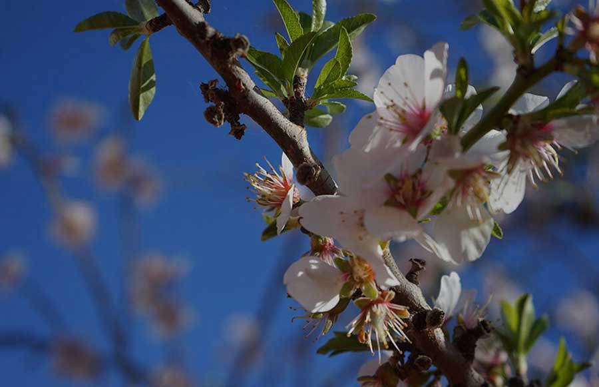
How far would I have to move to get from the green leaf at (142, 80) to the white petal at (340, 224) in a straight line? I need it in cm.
8.4 centimetres
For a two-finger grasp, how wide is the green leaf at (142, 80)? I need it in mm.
8 millimetres
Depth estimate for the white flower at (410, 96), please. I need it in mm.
251 millimetres
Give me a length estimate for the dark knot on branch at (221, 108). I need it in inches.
0.7 inches
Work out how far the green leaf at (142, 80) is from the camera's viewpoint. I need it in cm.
27.7 centimetres
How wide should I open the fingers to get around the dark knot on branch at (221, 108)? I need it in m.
0.010 metres
